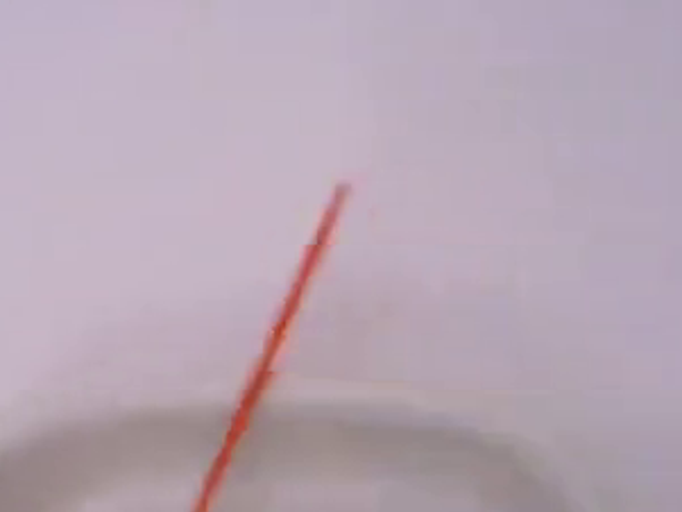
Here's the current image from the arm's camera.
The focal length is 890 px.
Of point (105, 73) and point (132, 508), the one farther from the camera is point (105, 73).
distance from point (610, 495) to the bowl at (499, 499) is roughly 4 cm
Of the bowl at (499, 499) and point (10, 270), the one nearer the lens is the bowl at (499, 499).
Taking depth into account, point (560, 313) and point (39, 501) are 18 cm apart.
From where the picture was taken, point (583, 442) is about 28 cm away.
The depth of point (560, 313) is 30 cm.
From the lens, point (39, 501) is about 27 cm away.
